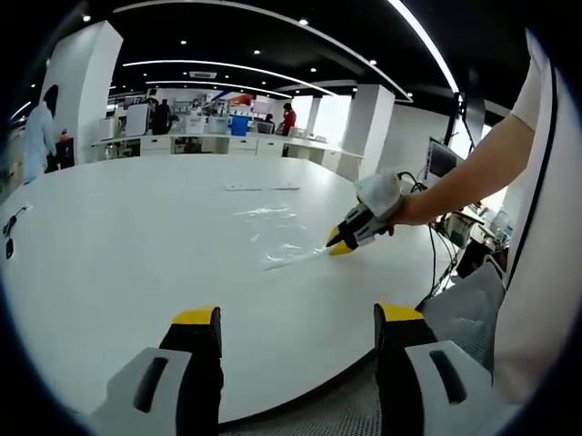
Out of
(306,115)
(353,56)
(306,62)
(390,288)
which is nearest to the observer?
(390,288)

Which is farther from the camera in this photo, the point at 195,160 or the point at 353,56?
the point at 353,56

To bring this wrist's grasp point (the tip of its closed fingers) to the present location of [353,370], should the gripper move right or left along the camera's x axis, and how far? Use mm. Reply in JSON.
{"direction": "right", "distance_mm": 76}

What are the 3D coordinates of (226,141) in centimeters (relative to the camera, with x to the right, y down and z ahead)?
(-92.9, -103.3, 234.2)

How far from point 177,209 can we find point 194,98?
6910 mm

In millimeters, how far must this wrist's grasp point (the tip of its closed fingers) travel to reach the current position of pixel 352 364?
167

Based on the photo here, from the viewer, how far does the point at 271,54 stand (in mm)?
3330

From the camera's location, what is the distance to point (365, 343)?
215 mm

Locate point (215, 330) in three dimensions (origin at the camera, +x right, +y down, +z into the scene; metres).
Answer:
(-0.040, 0.056, 0.078)

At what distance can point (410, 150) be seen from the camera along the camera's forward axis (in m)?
3.846

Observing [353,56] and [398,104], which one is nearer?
[353,56]

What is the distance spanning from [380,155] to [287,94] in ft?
12.852

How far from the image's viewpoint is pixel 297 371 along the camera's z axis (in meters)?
0.170

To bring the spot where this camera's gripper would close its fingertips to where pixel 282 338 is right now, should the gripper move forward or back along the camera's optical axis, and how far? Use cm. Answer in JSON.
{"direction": "forward", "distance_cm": 8.5}

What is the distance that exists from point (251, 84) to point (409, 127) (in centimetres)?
522.1

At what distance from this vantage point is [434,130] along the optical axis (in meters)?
3.267

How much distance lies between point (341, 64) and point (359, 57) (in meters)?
0.841

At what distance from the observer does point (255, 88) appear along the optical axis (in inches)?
215.15

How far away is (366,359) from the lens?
195mm

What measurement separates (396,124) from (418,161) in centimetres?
115.4

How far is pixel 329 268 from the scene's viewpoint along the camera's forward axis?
35.6 centimetres

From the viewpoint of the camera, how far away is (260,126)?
3997mm

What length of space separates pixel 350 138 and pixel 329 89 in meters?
2.273

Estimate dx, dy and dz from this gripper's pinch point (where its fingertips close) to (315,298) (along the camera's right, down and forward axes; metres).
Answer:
(0.033, 0.077, 0.159)

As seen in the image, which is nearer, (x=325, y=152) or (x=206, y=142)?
(x=325, y=152)

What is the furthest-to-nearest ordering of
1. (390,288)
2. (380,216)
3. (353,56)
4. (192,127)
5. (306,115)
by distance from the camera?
(306,115)
(353,56)
(192,127)
(390,288)
(380,216)

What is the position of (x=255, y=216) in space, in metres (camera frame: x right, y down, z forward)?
(-0.102, -0.002, 0.476)
